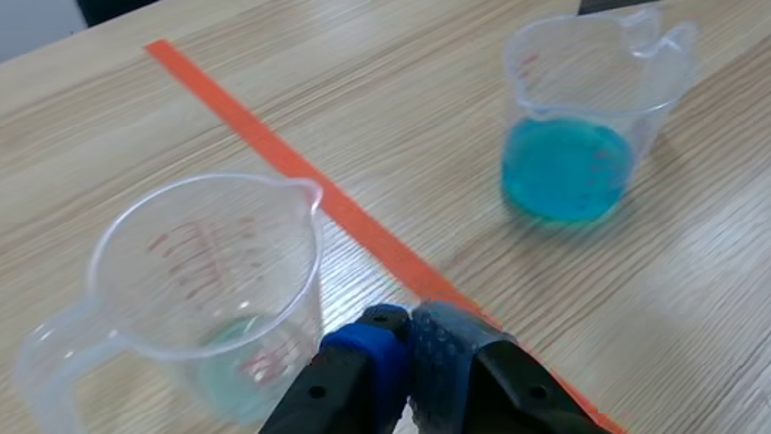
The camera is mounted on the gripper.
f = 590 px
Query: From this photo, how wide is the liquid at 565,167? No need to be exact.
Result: 7 centimetres wide.
